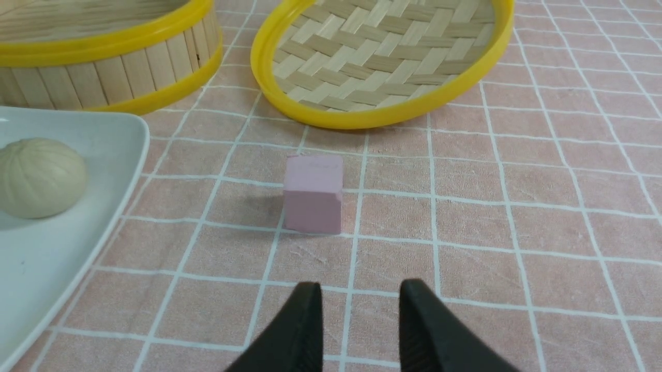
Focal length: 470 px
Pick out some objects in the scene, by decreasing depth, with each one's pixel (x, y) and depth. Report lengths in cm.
yellow bamboo steamer basket: [340, 64]; 41.7 cm
yellow bamboo steamer basket: [135, 57]; 35.2 cm
beige round bun: [40, 177]; 26.9 cm
pink block: [313, 185]; 26.9 cm
white tray: [42, 262]; 26.4 cm

